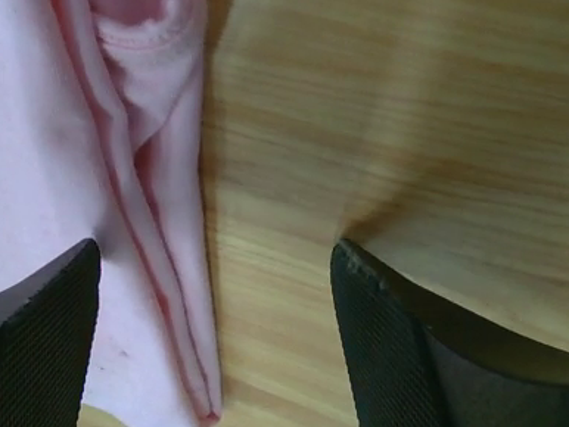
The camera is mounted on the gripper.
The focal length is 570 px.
How far is the spot at pixel x=233, y=184 beyond the spot at pixel x=395, y=274 as seen from the camera (cm)?
2.7 cm
The spot at pixel x=291, y=66: less than 8.9 cm from camera?
no
How much distance separates the camera from the spot at pixel x=232, y=49 (cm)?
12.4 cm
How far is the spot at pixel x=42, y=401 from where the picture was taken (cm)?
10.0 cm
quick q: the spot at pixel x=366, y=131 under 20 cm from the cam?
yes
What depth would a depth sensor at the camera report for the spot at pixel x=440, y=212 (cm)?
13.5 cm
Find the distance between the spot at pixel x=440, y=212 and the spot at pixel x=291, y=66. In cm, please.
4.8 cm
